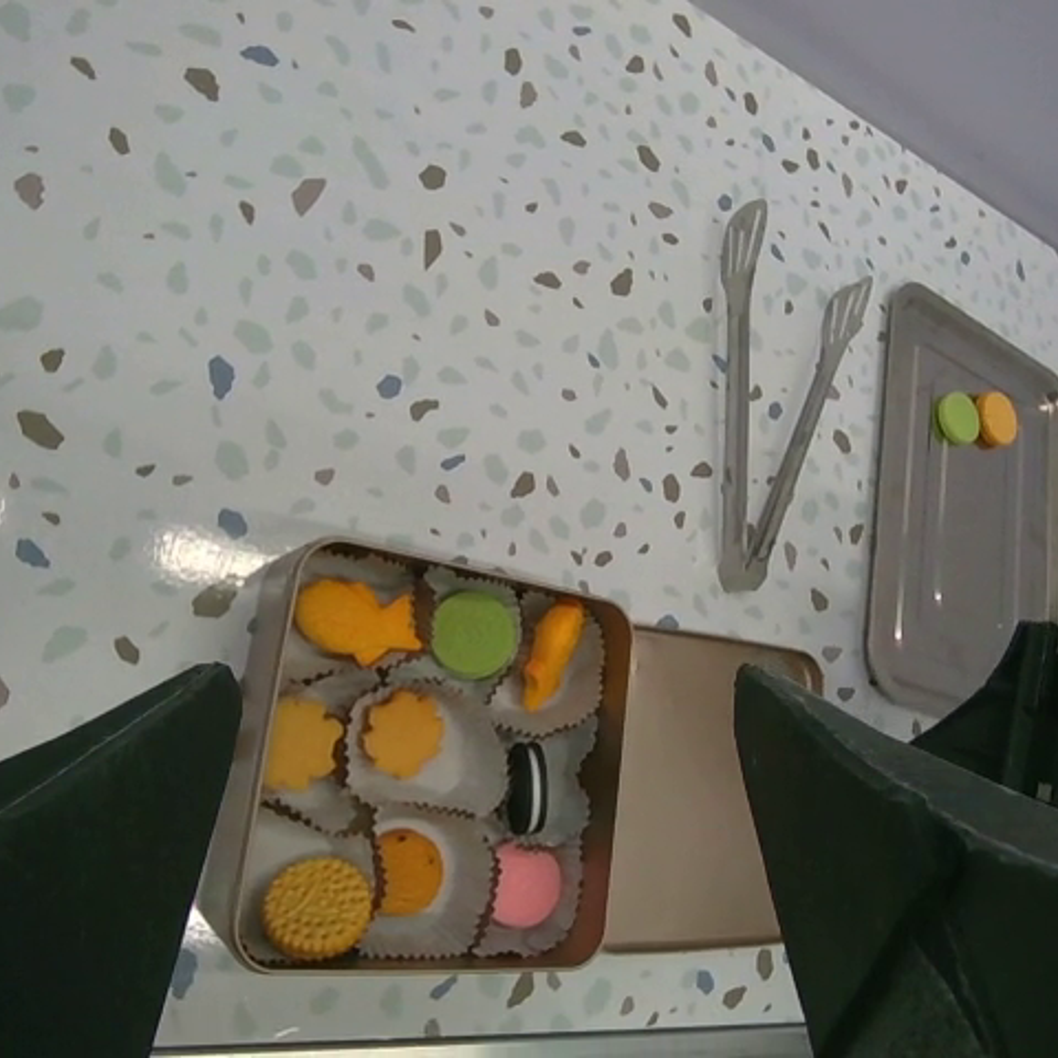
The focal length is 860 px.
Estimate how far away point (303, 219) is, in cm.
45.6
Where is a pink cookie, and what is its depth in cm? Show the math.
Position in the image: (527, 871)
Opposite edges: (524, 927), (530, 850)
Size in pixels = √((530 − 524)² + (927 − 850)²) = 77 px
Real size ≈ 3.8 cm
Distance = focal length × real size ÷ size in pixels = 860 × 3.8 ÷ 77 = 42.4 cm
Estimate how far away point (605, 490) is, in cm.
52.9
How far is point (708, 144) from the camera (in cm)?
62.5
